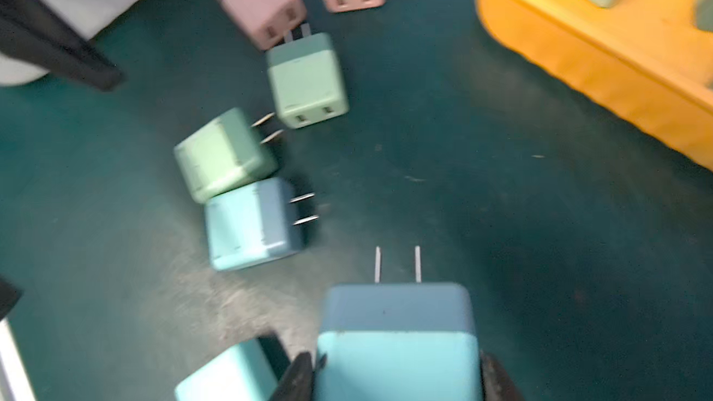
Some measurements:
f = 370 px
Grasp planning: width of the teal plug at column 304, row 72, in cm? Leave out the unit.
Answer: 4.4
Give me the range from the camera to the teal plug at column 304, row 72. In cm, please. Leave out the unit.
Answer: 23.0
